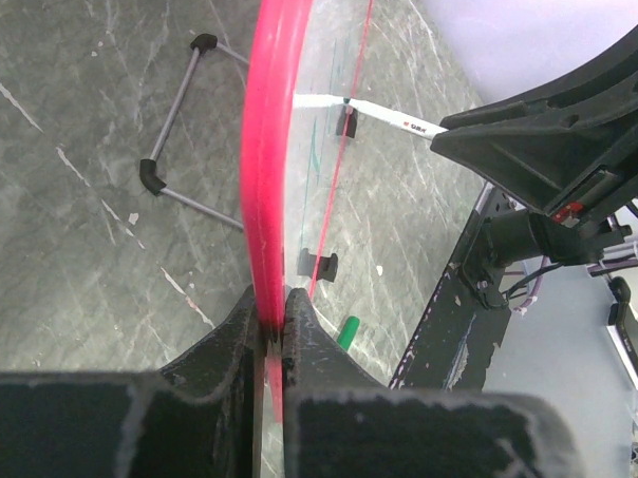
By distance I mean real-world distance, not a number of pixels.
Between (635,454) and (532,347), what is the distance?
0.346m

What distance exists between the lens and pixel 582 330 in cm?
75.4

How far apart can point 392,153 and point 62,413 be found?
0.517 meters

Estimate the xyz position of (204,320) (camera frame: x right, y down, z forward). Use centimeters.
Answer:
(-8.0, 5.7, 31.6)

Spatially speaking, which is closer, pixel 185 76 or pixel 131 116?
pixel 131 116

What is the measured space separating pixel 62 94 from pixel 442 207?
42.7 cm

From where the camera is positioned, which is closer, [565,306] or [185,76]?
[185,76]

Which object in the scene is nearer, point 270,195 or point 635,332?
point 270,195

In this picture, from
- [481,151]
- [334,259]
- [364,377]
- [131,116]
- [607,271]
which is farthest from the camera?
[607,271]

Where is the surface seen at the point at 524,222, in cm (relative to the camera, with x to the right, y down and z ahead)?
(25.0, -2.1, 56.6)

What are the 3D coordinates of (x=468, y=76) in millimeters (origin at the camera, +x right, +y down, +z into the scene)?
(252, -275, 780)

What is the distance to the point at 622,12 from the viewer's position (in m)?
0.635

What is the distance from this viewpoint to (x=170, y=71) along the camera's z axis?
1.150 feet

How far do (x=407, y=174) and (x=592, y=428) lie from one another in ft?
1.591

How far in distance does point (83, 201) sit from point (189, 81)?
0.137 m

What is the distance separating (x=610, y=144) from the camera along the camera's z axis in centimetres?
23.7

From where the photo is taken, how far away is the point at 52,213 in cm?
26.6

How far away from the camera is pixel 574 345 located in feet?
2.356

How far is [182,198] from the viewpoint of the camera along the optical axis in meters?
0.325

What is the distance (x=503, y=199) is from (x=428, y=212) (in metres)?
0.181

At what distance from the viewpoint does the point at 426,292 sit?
19.60 inches

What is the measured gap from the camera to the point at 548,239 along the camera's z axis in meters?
0.529

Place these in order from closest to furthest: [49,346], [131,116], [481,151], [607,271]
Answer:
[49,346] < [481,151] < [131,116] < [607,271]
